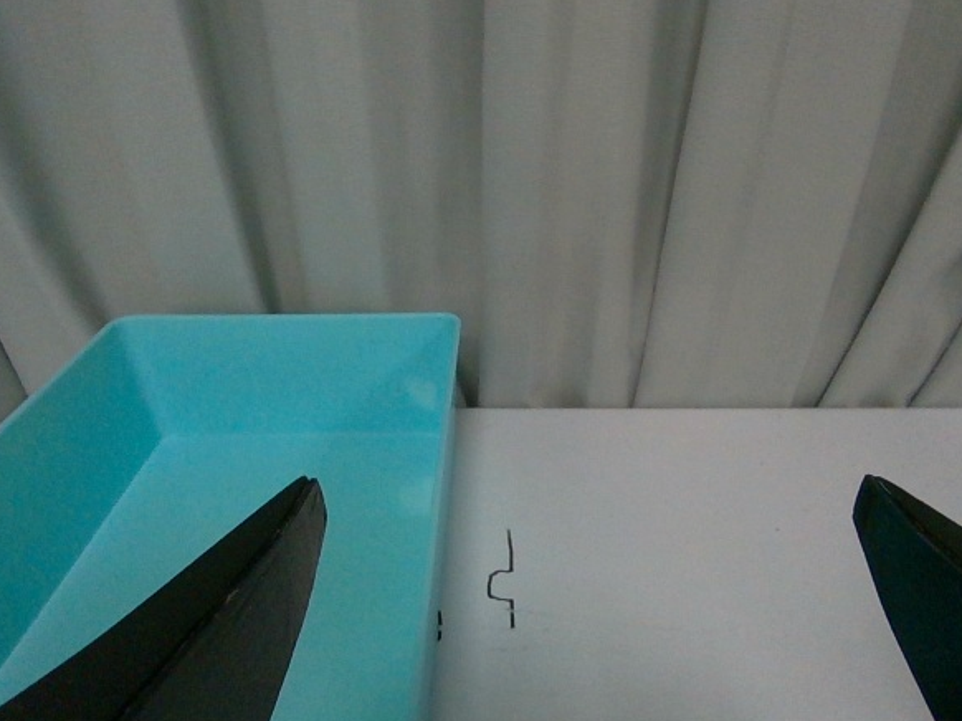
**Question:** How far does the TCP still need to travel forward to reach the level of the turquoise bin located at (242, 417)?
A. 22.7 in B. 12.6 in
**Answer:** B. 12.6 in

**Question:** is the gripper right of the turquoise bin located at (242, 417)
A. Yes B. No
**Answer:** A. Yes

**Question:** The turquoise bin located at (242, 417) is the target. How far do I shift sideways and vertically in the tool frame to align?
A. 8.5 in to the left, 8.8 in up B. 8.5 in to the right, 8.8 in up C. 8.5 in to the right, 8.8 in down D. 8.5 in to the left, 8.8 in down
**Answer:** D. 8.5 in to the left, 8.8 in down

